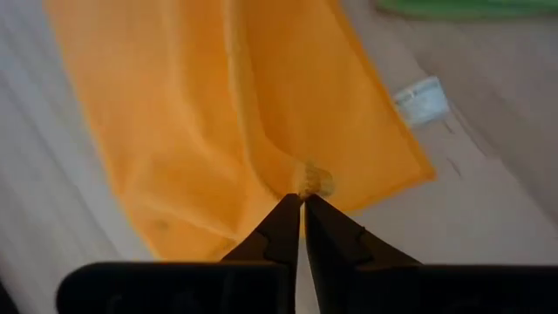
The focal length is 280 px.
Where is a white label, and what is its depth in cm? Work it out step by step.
Pixel: (421, 99)
Endpoints: (413, 84), (429, 121)
Size in pixels = sqrt((429 - 413)^2 + (121 - 84)^2) = 40 px
Real size ≈ 2.3 cm
Distance from the camera = focal length * real size / size in pixels = 280 * 2.3 / 40 = 16.1 cm
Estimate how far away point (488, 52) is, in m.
0.151
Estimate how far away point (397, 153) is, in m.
0.165
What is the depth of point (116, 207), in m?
0.219
